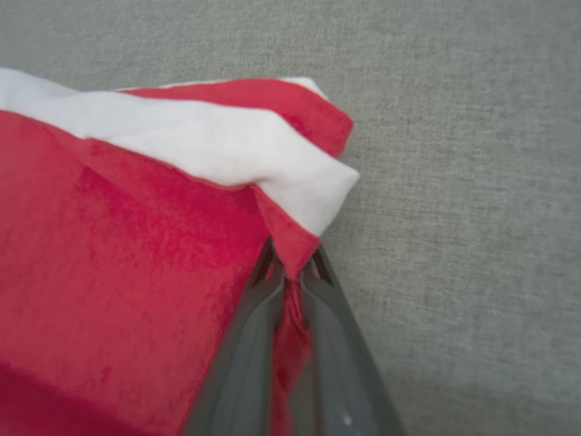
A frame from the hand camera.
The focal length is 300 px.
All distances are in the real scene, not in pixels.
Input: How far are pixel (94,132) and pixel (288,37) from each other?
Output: Estimated: 9.0 centimetres.
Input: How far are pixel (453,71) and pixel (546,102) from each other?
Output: Estimated: 3.2 centimetres.
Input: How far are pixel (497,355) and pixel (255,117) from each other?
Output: Estimated: 9.7 centimetres.
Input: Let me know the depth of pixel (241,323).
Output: 6.6 centimetres, roughly.
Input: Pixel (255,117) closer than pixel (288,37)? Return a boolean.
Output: true
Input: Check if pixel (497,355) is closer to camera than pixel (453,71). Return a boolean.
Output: true
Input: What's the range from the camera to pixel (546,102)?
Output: Close to 10.1 centimetres.
